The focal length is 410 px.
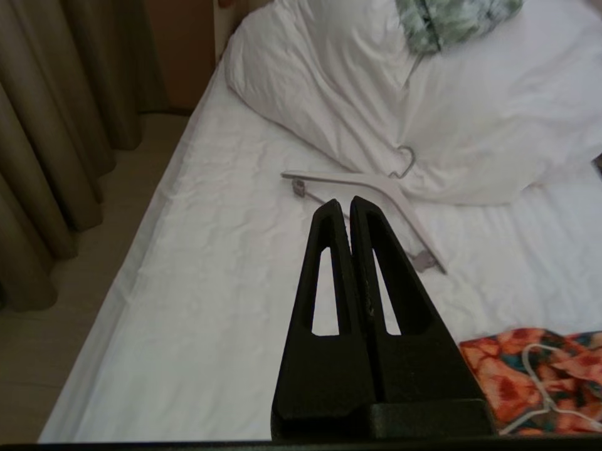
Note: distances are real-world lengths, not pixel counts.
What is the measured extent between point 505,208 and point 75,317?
54.12 inches

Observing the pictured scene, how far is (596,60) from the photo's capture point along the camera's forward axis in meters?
1.047

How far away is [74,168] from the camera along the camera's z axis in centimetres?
141.7

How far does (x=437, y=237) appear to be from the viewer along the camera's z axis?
93.5cm

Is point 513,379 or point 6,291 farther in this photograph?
point 6,291

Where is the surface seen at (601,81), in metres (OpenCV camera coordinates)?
(0.784, -0.376, 1.039)

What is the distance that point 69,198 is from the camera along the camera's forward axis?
1447 millimetres

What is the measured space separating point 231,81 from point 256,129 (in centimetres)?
18.5

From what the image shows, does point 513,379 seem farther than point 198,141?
No

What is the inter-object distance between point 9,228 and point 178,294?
725 millimetres

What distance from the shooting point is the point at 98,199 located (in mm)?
1708

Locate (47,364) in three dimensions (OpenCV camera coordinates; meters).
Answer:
(-0.777, 0.429, 1.248)

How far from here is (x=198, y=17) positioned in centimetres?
183.0

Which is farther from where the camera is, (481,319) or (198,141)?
(198,141)

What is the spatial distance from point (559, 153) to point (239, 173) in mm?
801

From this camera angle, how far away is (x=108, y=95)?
1651 mm

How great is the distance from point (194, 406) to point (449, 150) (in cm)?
75.8

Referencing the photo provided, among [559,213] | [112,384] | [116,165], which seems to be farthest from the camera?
[116,165]

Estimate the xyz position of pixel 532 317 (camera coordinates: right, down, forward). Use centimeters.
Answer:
(46.2, 18.3, 79.4)

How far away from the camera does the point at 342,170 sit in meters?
1.049

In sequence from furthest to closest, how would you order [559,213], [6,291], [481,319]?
1. [6,291]
2. [559,213]
3. [481,319]

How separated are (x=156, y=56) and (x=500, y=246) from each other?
1.718 m

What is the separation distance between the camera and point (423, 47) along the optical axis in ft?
2.907
